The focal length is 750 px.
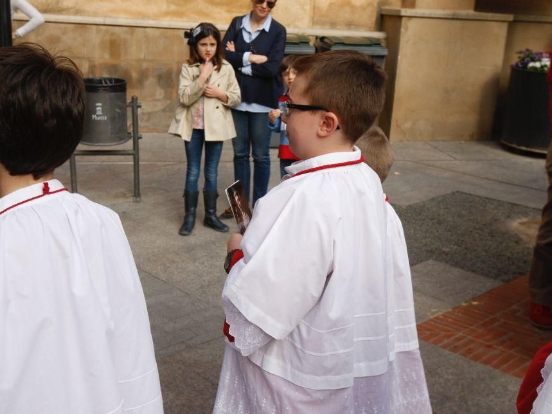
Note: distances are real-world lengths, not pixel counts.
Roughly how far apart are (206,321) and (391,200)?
3.41 meters

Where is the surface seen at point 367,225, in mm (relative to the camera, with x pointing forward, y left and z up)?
(2417, -292, -59)

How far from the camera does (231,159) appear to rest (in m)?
8.86

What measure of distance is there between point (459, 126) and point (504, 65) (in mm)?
1196

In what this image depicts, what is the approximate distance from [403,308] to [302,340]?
0.61m

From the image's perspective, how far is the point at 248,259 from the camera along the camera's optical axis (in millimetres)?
2341

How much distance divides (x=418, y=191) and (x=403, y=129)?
9.03 feet

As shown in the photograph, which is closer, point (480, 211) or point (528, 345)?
point (528, 345)

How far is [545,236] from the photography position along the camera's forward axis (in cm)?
480

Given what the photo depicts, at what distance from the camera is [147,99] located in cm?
990

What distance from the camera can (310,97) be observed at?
8.09ft

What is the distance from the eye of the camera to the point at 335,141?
8.15 feet

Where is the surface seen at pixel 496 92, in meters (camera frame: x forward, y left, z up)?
(10.79, -3.14, 1.63)

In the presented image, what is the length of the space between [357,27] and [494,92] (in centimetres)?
216

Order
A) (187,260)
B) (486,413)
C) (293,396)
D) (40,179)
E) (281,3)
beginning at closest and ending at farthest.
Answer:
(40,179)
(293,396)
(486,413)
(187,260)
(281,3)

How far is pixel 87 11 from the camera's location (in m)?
9.52

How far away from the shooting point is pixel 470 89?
10.7 m

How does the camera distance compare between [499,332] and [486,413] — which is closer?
[486,413]

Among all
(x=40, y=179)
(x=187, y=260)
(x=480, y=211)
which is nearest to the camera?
(x=40, y=179)

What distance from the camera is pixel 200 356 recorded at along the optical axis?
13.7 feet

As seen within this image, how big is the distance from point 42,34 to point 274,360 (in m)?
7.99

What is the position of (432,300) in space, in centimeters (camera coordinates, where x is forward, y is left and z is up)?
(513, -106, -63)

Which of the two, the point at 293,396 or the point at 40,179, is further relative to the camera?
the point at 293,396
